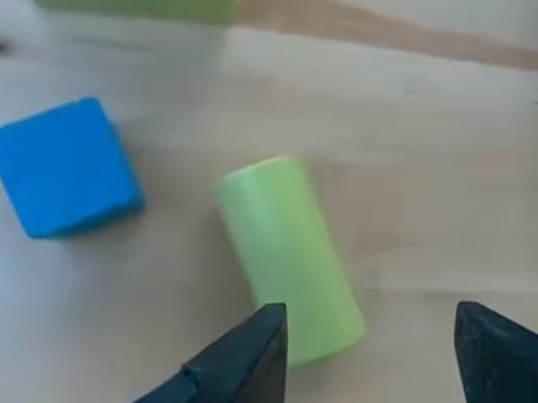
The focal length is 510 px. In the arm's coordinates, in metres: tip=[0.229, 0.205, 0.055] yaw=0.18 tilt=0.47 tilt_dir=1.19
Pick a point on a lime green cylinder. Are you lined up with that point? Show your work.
Lime green cylinder: at (290, 259)
Where the gripper would land: (326, 311)
Offset right in the image ~ -0.010 m
Offset up in the image ~ 0.015 m
Image right, in the arm's axes = (cos(yaw), sin(yaw)) = (cos(0.18), sin(0.18)) = (0.984, 0.179)
Image up, in the arm's axes = (-sin(yaw), cos(yaw)) = (-0.179, 0.984)
Move = offset right * image right + offset up * image up = -0.010 * (0.984, 0.179) + 0.015 * (-0.179, 0.984) = (-0.013, 0.013) m
New position = tip + move = (0.229, 0.205) + (-0.013, 0.013) = (0.216, 0.218) m
Length of the move = sqrt((-0.013)**2 + 0.013**2) = 0.018 m
Lined up (within 0.02 m)? 0.018 < 0.02, so yes
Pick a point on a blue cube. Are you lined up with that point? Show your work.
Blue cube: at (62, 165)
Where the gripper would land: (326, 311)
Offset right in the image ~ -0.072 m
Offset up in the image ~ 0.041 m
Image right, in the arm's axes = (cos(yaw), sin(yaw)) = (cos(0.18), sin(0.18)) = (0.984, 0.179)
Image up, in the arm's axes = (-sin(yaw), cos(yaw)) = (-0.179, 0.984)
Move = offset right * image right + offset up * image up = -0.072 * (0.984, 0.179) + 0.041 * (-0.179, 0.984) = (-0.078, 0.027) m
New position = tip + move = (0.229, 0.205) + (-0.078, 0.027) = (0.151, 0.232) m
Length of the move = sqrt((-0.078)**2 + 0.027**2) = 0.083 m
Lined up (within 0.02 m)? 0.083 >= 0.02, so no
